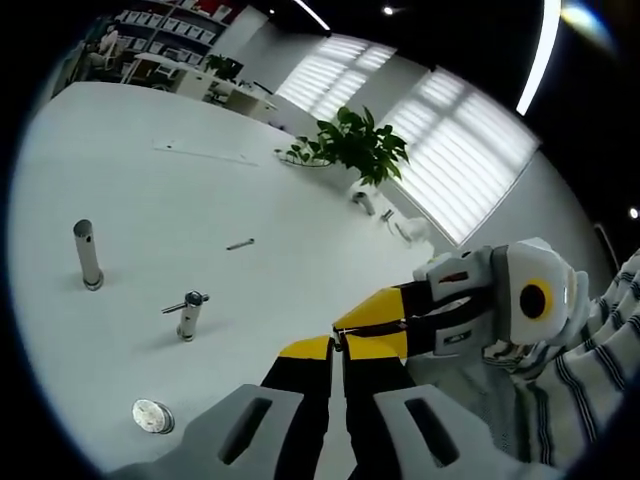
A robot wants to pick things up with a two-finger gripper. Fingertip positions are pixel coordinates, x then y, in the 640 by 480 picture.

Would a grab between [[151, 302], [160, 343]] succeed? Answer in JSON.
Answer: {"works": false, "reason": "misses"}

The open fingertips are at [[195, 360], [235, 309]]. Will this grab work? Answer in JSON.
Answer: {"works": false, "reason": "misses"}

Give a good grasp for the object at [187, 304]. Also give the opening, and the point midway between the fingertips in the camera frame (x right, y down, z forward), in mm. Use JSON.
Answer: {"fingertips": [[182, 299], [194, 337]], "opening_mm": 34, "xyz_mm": [-114, 58, 129]}

